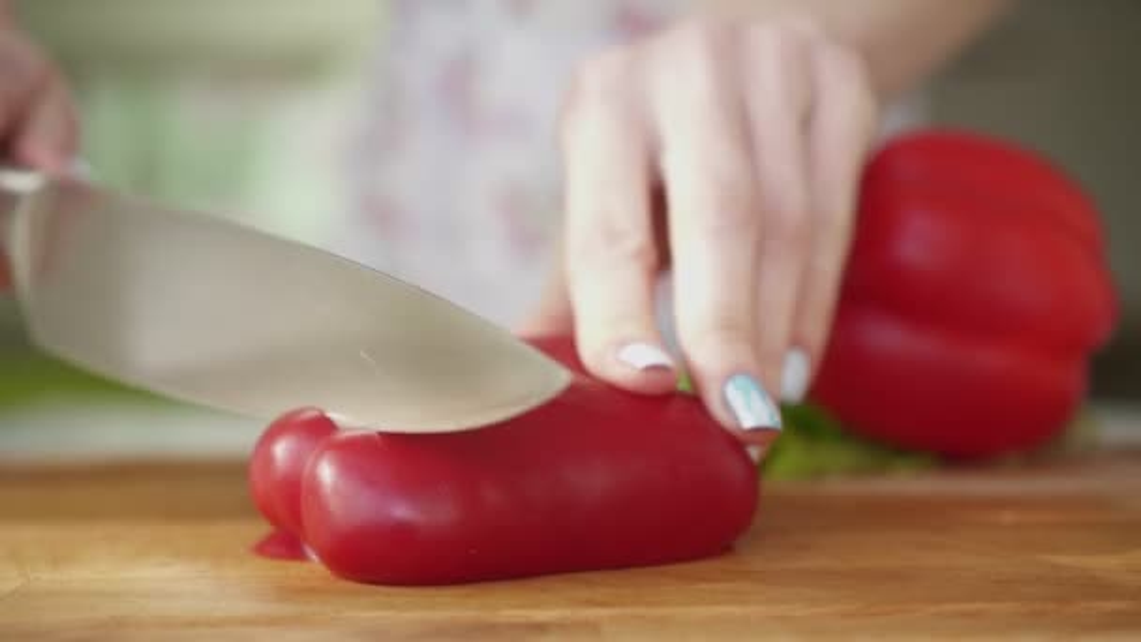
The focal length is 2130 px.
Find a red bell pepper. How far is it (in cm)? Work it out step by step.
Position in the image: (509, 490)
Edges: (258, 502), (753, 475)
Size in the image = √((753 - 258)² + (502 - 475)²) = 496 px
Physical size ≈ 9.5 cm
Depth = focal length × physical size / size in the image = 2130 × 9.5 / 496 = 40.8 cm
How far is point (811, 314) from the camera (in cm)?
49.8
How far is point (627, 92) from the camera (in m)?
0.504
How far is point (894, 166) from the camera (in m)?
0.590
